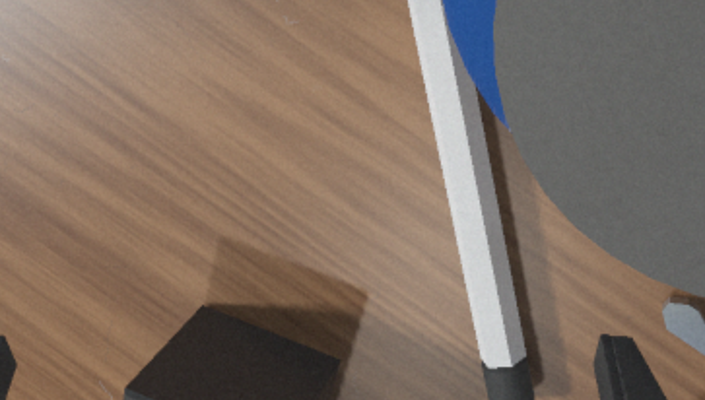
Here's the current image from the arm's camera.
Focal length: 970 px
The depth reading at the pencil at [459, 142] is 7 in.
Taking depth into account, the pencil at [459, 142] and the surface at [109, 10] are 3 in apart.
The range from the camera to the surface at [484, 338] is 8 in.
